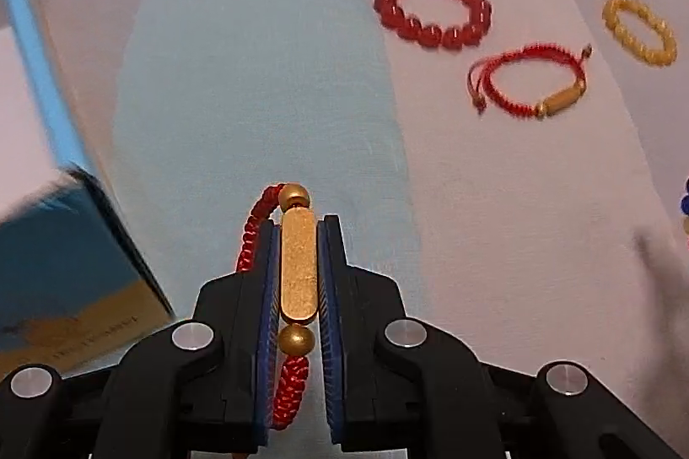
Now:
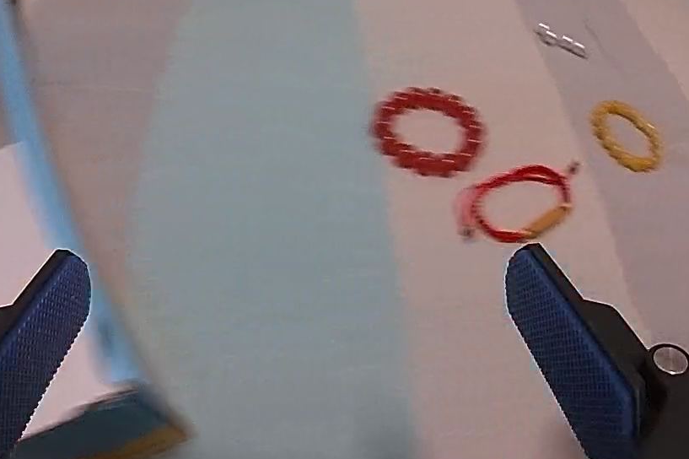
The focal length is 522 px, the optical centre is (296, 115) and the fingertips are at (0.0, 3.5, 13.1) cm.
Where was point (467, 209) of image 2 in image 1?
[477, 80]
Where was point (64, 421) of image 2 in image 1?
[3, 228]
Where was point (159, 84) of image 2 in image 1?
out of view
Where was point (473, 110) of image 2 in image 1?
out of view
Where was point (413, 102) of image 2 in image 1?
out of view
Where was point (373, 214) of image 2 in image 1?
[377, 80]
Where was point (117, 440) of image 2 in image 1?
[78, 292]
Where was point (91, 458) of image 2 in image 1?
[50, 327]
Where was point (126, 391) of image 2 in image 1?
[80, 179]
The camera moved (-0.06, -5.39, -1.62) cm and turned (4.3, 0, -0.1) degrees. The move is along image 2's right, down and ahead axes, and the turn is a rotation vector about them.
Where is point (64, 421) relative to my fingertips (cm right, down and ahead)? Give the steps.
Same point in image 1: (3, 228)
Lens distortion: too large to triangulate
Depth by eye ≈ 11.9 cm
Right of the camera ≈ -6.6 cm
Down from the camera ≈ 8.7 cm
From the fingertips = (right, down, depth) - fingertips = (-6.6, 8.7, 11.9) - (0.0, 3.5, 13.1) = (-6.6, 5.2, -1.2) cm
Between the fingers? no
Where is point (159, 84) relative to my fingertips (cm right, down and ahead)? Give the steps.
Same point in image 1: out of view, so can't triangulate
Depth by eye ≈ 36.3 cm
Right of the camera ≈ -9.8 cm
Down from the camera ≈ -2.2 cm
From the fingertips = (right, down, depth) - fingertips = (-9.8, -2.2, 36.3) - (0.0, 3.5, 13.1) = (-9.8, -5.7, 23.2) cm
Between the fingers? no
